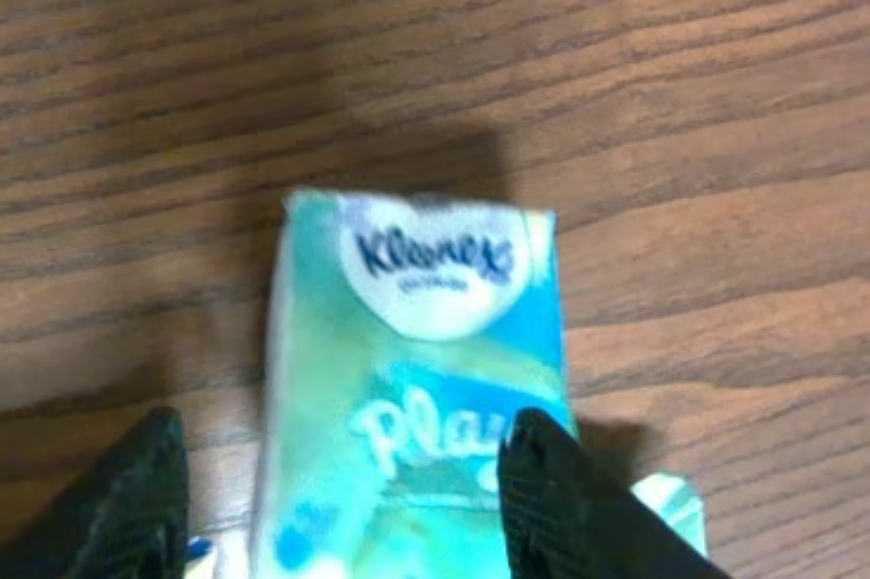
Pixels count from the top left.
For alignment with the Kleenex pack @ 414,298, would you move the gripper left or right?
Going by the photo, right.
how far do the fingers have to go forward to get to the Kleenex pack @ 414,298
Around 3.4 cm forward.
